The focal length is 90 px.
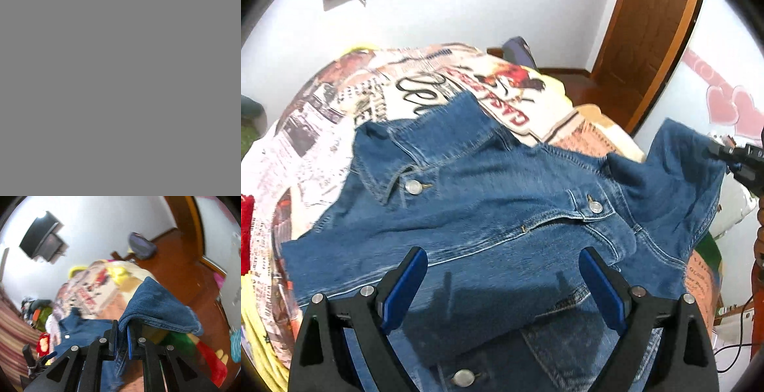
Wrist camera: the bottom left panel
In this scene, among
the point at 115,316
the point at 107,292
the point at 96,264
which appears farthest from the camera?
the point at 96,264

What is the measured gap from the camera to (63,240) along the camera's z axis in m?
0.99

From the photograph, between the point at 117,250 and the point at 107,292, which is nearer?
the point at 107,292

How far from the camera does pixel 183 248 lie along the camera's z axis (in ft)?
3.31

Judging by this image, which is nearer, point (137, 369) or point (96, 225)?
point (137, 369)

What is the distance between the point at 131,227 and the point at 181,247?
0.85 metres

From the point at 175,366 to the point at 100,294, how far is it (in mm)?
414

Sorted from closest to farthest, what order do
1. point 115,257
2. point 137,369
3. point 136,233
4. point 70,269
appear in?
point 137,369
point 115,257
point 136,233
point 70,269

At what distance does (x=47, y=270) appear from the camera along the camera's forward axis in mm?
1175

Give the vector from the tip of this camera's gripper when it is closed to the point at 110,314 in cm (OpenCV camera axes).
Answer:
(-4.0, 2.6, 19.9)

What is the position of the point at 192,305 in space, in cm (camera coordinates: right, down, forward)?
(63.2, 6.8, 64.4)

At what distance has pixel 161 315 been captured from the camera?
0.360ft

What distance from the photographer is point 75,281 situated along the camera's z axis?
0.73 meters

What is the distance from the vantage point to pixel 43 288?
52.10 inches

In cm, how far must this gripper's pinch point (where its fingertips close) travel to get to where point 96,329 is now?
22.8

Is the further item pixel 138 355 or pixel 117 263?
pixel 117 263

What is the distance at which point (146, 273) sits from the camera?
516 millimetres

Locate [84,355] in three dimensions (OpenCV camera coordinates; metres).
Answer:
(-0.031, 0.050, 0.063)

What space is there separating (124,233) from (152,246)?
1.641ft

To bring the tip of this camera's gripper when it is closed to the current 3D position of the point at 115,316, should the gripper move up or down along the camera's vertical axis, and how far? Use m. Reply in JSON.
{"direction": "down", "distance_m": 0.028}

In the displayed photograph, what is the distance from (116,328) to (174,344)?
0.16m

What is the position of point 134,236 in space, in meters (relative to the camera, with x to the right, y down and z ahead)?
(0.197, -0.937, 1.187)

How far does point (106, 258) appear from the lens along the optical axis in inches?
57.31

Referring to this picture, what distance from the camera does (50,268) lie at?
1.19 m

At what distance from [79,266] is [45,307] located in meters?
1.15

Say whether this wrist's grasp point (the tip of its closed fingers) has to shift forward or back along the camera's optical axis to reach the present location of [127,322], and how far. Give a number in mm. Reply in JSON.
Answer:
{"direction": "back", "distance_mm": 24}
